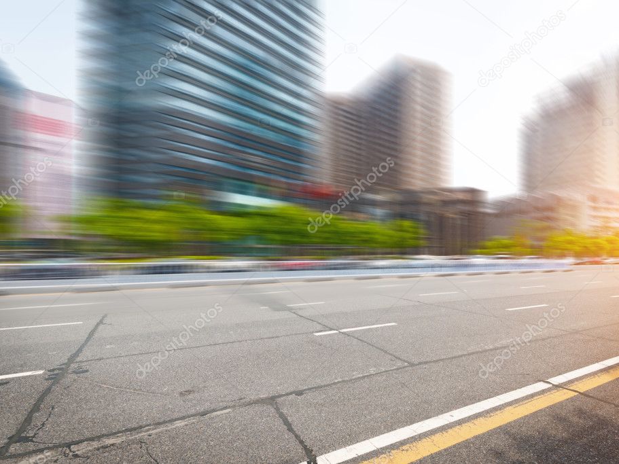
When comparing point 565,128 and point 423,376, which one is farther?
point 565,128

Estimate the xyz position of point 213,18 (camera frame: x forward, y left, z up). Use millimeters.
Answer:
(58225, 14782, 32960)

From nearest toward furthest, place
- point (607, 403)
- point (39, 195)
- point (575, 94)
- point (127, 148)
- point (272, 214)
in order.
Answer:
1. point (607, 403)
2. point (272, 214)
3. point (39, 195)
4. point (127, 148)
5. point (575, 94)

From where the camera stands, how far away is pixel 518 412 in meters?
3.31

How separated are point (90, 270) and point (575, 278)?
24.9 meters

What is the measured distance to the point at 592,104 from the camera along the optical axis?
71.4m

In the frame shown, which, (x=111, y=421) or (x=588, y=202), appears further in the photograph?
(x=588, y=202)

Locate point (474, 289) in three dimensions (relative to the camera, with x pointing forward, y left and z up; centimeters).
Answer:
(1403, -620, -214)

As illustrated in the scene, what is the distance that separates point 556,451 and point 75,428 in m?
3.71

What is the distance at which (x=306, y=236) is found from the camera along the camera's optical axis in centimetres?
3832

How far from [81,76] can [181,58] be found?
1489 cm

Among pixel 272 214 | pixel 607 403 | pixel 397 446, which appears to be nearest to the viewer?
pixel 397 446

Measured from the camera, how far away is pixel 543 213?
206ft

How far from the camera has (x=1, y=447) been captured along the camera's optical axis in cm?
279

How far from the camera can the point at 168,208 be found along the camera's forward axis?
30.9 metres

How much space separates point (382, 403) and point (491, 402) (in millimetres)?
1025

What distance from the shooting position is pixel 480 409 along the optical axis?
3.38 metres

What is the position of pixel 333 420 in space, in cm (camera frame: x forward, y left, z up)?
(317, -21, -159)

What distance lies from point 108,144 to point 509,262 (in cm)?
5578

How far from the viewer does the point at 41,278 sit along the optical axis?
14.3 m

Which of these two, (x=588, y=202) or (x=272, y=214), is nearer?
(x=272, y=214)

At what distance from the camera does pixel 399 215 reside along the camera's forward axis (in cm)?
5044

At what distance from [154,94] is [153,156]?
8752 millimetres
